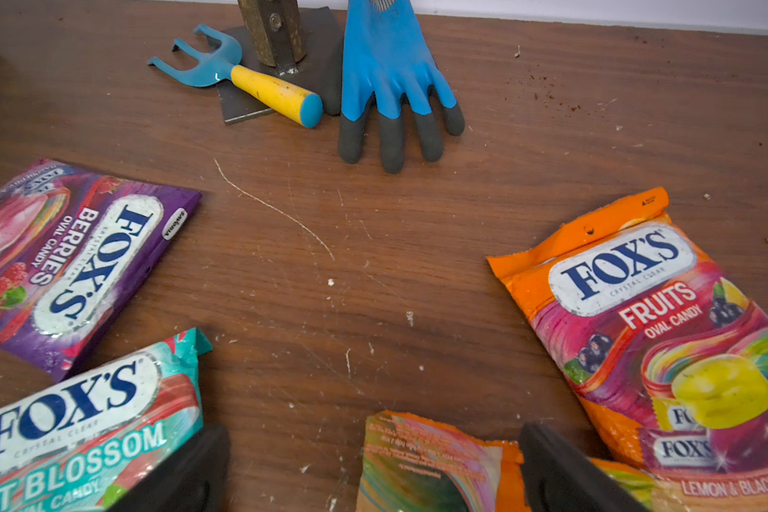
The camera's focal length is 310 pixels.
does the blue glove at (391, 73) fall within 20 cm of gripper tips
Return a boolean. false
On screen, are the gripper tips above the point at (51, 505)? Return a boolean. True.
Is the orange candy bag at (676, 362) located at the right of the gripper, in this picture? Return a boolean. true
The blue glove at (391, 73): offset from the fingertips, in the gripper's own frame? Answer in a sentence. Measured from the fingertips in the tool frame, the blue glove at (391, 73) lies 1.0 in to the right, 4.1 in up and 10.4 in forward.
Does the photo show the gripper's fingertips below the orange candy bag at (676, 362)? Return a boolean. True.
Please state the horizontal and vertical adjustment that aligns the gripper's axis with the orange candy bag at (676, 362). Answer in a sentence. The in-plane displacement from the gripper axis to the orange candy bag at (676, 362) amounts to 6.7 in to the right and 1.3 in down.
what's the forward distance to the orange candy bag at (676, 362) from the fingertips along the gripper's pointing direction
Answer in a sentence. Moving straight along its axis, the tool tip reaches the level of the orange candy bag at (676, 362) after 2.7 in.
